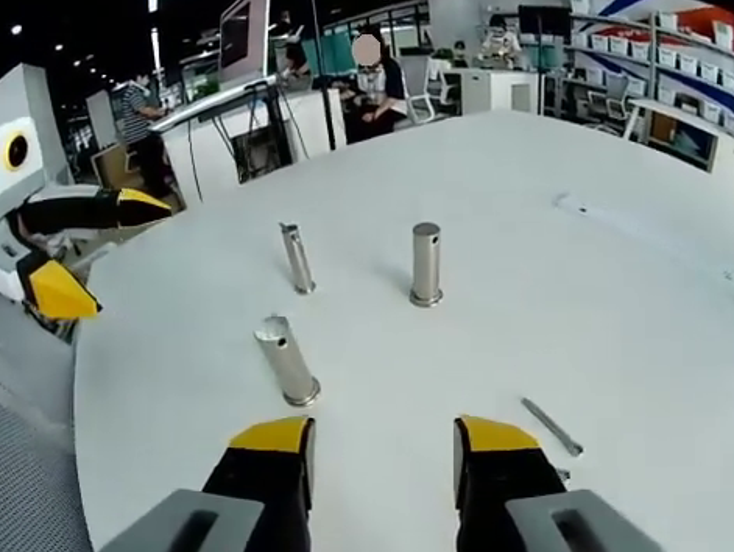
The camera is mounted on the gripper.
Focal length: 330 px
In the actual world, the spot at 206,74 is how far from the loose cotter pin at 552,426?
498.1cm
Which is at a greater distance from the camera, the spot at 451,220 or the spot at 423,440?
the spot at 451,220
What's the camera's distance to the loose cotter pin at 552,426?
15.9cm
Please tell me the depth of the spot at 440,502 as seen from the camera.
13.9cm
